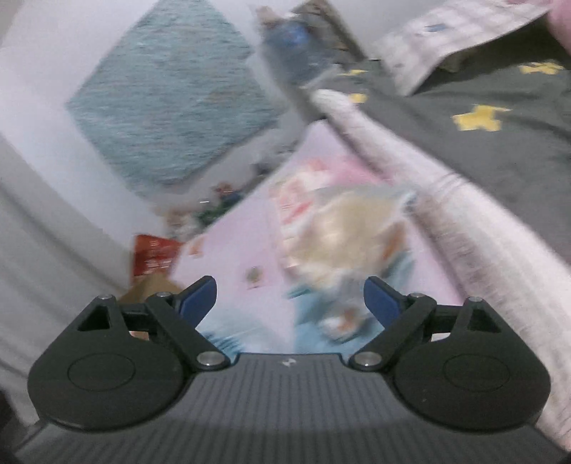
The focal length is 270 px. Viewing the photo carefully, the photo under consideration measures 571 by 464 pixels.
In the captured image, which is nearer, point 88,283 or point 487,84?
point 487,84

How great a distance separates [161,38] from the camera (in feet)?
4.436

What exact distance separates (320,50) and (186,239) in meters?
1.581

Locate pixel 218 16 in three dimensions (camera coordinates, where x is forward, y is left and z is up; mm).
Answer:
(1333, 466, 1341)

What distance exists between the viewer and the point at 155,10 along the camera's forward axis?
123.5cm

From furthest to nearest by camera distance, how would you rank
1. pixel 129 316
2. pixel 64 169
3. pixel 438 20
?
pixel 64 169, pixel 438 20, pixel 129 316

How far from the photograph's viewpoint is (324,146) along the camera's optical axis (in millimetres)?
543

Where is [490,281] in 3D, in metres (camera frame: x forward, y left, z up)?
(0.175, -0.172, -0.053)

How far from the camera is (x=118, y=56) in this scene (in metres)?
1.350

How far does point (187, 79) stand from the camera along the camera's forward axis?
1543 mm

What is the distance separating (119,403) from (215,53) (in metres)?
1.893

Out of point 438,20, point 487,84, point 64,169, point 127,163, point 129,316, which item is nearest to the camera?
point 129,316

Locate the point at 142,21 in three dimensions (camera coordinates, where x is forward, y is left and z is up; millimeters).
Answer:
(1260, 1028, 1391)

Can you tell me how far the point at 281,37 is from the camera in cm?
127.4

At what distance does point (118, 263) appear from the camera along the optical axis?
1555mm

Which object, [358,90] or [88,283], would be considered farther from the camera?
[88,283]

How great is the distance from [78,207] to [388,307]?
1.938 meters

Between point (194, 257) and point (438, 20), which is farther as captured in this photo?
point (194, 257)

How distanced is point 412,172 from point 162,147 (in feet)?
6.168

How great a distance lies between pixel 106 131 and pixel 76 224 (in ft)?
2.458

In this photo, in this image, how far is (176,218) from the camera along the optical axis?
2.009 m

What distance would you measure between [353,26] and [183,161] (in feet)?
5.057

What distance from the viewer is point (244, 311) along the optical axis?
434mm
